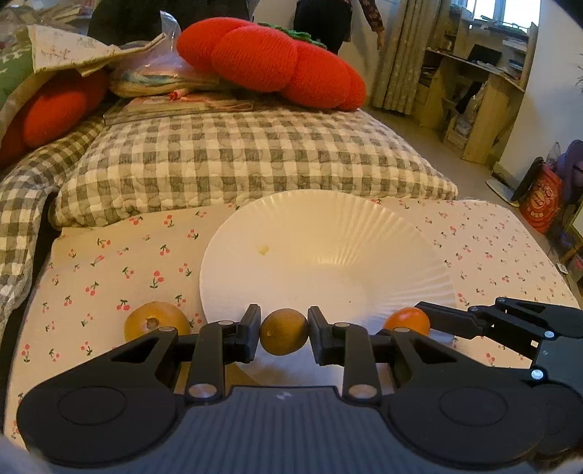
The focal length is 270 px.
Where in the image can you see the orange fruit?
[407, 321]

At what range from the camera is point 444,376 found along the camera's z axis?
0.056 meters

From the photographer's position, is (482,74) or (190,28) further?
(482,74)

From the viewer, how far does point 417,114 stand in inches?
76.45

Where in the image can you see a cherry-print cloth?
(109, 263)

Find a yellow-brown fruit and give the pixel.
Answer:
[156, 325]

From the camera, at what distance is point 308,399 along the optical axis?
0.190ft

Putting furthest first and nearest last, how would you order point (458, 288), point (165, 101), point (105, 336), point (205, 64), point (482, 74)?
1. point (482, 74)
2. point (165, 101)
3. point (205, 64)
4. point (458, 288)
5. point (105, 336)

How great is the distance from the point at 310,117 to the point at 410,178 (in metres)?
0.179

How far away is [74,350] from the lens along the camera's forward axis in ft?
0.565

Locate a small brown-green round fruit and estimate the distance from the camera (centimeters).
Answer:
(285, 331), 12.6 centimeters

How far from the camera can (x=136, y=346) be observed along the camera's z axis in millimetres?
80

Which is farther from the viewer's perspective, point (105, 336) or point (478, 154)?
point (478, 154)

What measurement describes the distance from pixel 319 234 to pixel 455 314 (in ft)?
0.500

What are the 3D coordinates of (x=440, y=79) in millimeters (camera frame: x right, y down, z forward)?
(1301, -1399, 1634)

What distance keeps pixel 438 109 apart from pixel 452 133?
43.3cm

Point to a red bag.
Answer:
[539, 204]

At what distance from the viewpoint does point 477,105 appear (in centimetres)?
125.6

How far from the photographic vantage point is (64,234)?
261mm

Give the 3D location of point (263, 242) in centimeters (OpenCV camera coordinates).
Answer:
(-1.8, -0.6, 24.6)

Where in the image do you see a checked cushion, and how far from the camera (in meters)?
(236,157), 0.305 meters

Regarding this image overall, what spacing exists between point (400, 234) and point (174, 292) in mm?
225

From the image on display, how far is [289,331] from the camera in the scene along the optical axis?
0.126 m
